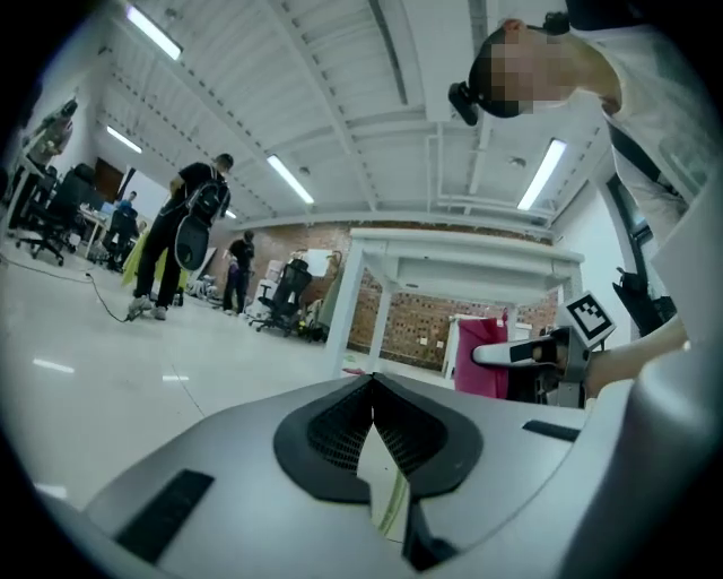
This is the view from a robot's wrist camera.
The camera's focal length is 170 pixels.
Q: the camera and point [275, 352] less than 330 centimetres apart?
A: yep
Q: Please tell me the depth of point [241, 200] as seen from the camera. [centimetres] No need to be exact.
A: Maybe 392 centimetres.
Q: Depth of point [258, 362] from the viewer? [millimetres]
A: About 1067 millimetres.
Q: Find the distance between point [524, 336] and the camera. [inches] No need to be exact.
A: Roughly 65 inches.
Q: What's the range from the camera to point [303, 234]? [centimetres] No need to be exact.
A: About 375 centimetres from the camera.
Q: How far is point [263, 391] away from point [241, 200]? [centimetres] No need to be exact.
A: ~545 centimetres
